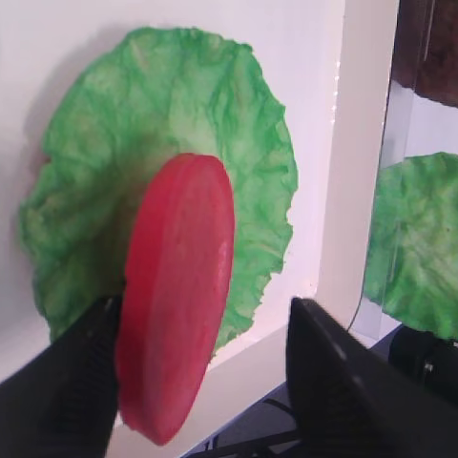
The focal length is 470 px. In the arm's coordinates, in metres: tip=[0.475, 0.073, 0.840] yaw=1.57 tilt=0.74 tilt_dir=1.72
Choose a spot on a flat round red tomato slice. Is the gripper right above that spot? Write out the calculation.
Flat round red tomato slice: at (175, 296)
Where the gripper would land: (189, 306)
Offset right in the image ≈ -0.008 m
Offset up in the image ≈ 0.007 m
Image right, in the arm's axes = (cos(yaw), sin(yaw)) = (cos(1.57), sin(1.57)) = (0.001, 1.000)
Image up, in the arm's axes = (-sin(yaw), cos(yaw)) = (-1.000, 0.001)
Move = offset right · image right + offset up · image up = -0.008 · (0.001, 1.000) + 0.007 · (-1.000, 0.001) = (-0.007, -0.008) m
Goal = tip + move = (0.475, 0.073) + (-0.007, -0.008) = (0.468, 0.065) m
Distance to move = √((-0.007)² + (-0.008)²) = 0.011 m
Lined up (within 0.02 m)? 0.011 < 0.02, so yes
